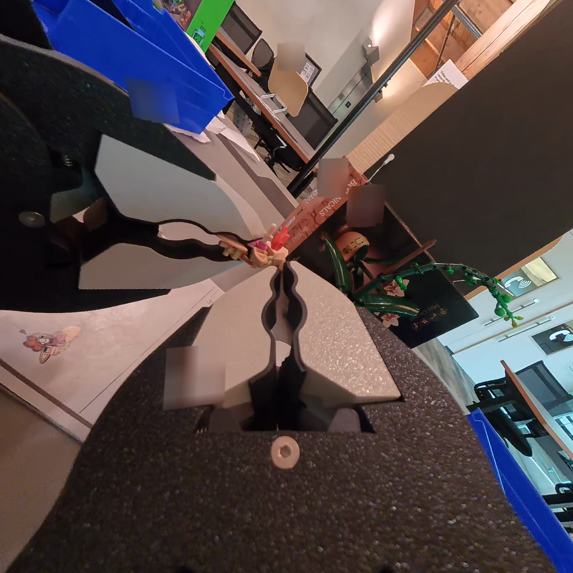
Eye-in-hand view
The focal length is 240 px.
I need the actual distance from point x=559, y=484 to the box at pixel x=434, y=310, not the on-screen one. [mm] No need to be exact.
3846 mm.

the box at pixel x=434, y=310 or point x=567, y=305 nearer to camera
The box at pixel x=434, y=310.

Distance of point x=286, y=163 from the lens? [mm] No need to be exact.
1890 mm.

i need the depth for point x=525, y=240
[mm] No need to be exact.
395 mm.

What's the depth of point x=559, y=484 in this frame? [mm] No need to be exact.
2434 mm.

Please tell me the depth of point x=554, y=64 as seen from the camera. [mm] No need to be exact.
366 mm.

